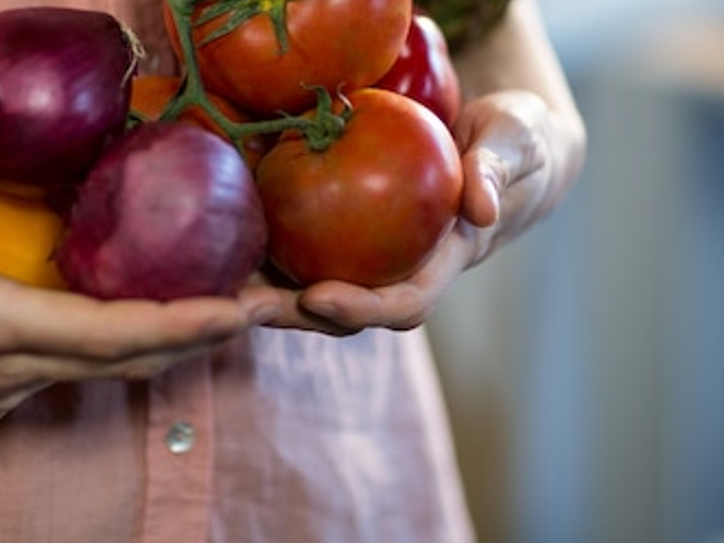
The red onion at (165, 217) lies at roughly 24.4 inches from the camera.
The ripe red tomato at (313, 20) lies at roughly 26.1 inches from the camera.
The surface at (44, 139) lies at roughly 24.8 inches from the camera.
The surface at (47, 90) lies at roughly 24.6 inches from the camera.
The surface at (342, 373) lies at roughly 31.5 inches from the camera.
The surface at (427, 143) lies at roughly 26.2 inches from the camera.
